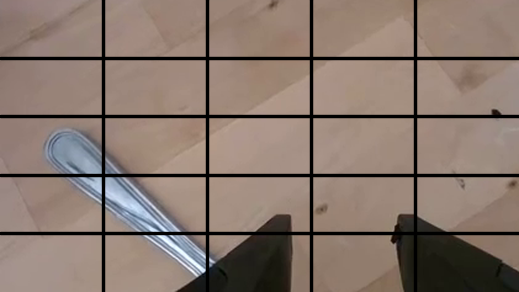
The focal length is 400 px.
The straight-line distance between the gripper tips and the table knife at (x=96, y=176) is 128 mm.
